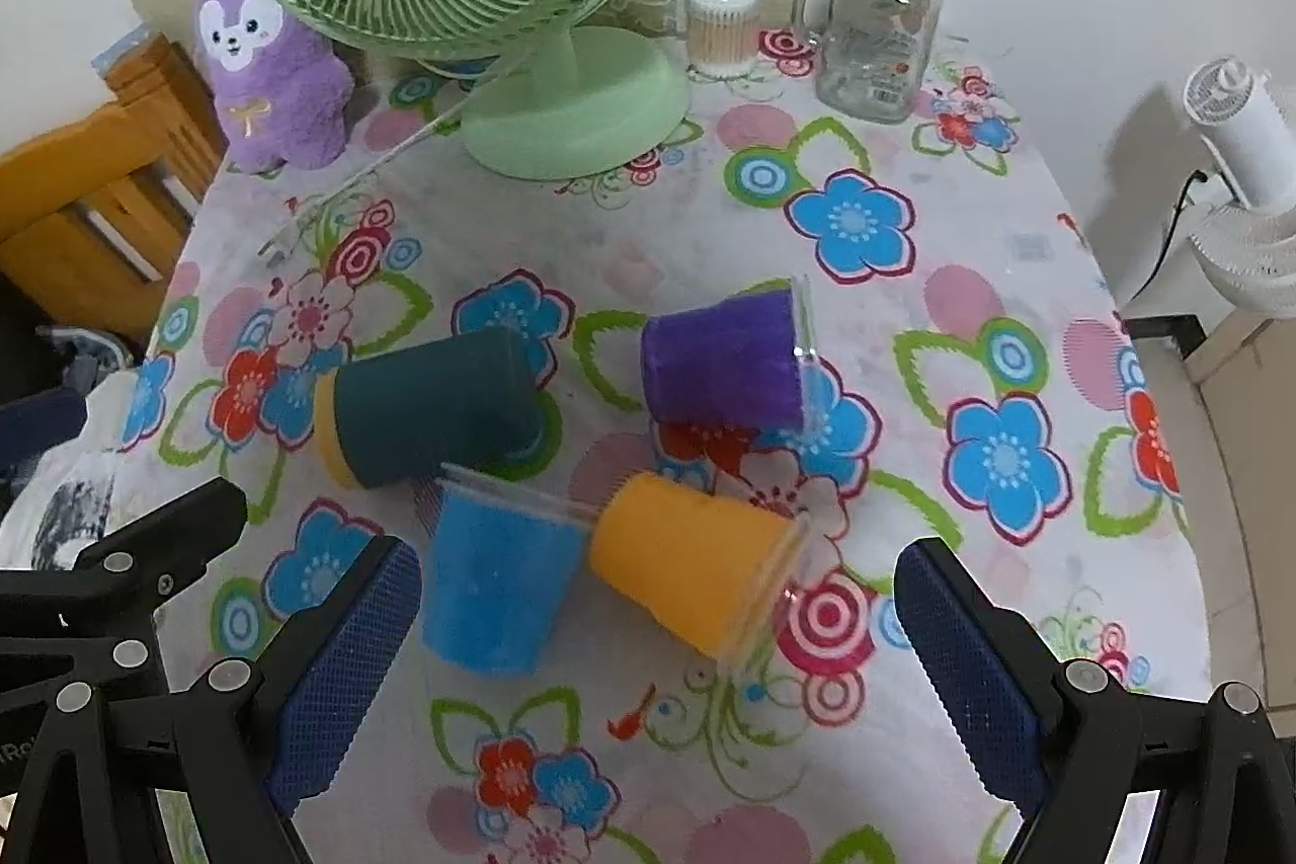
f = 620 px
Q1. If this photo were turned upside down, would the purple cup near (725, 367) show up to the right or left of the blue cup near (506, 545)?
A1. left

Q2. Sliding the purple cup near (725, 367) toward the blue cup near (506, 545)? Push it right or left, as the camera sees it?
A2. left

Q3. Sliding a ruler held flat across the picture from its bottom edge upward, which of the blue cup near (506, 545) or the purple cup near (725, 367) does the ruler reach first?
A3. the blue cup

